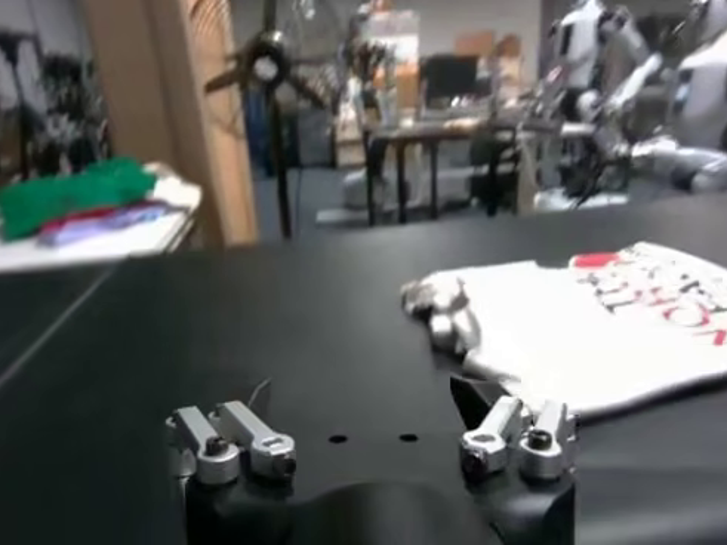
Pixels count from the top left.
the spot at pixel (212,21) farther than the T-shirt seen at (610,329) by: 114.8 cm.
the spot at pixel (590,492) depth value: 27.2 cm.
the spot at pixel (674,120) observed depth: 188.0 cm.
